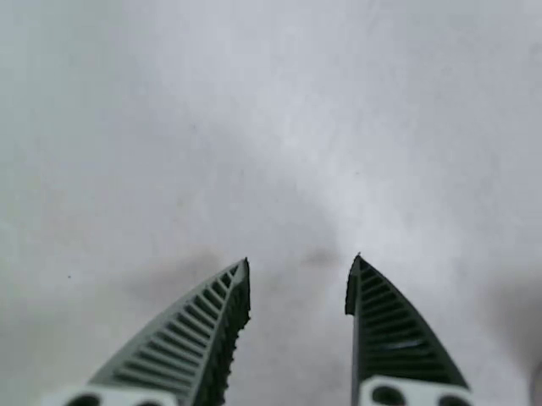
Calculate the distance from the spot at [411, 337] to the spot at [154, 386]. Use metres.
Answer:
0.055 m
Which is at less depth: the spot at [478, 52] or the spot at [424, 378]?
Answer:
the spot at [424, 378]
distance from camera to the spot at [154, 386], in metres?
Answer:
0.073 m
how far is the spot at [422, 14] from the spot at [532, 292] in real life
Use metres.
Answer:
0.117 m
